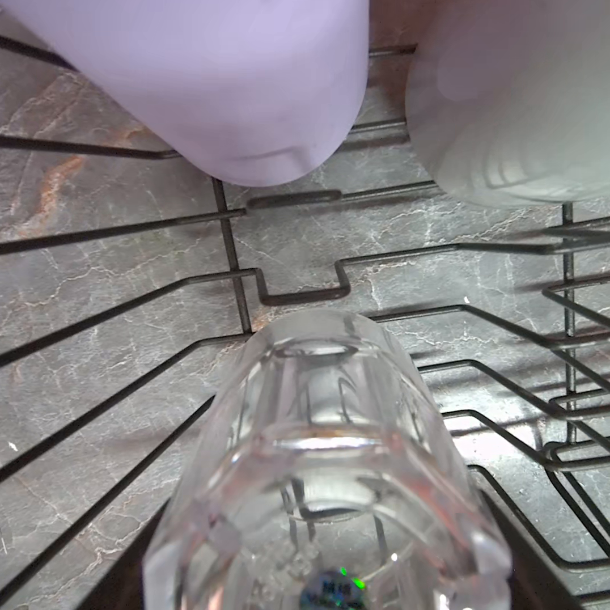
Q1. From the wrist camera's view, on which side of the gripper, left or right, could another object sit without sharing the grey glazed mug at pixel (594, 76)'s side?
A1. left

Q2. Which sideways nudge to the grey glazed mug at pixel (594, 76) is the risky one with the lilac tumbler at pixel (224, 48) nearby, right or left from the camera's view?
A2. left

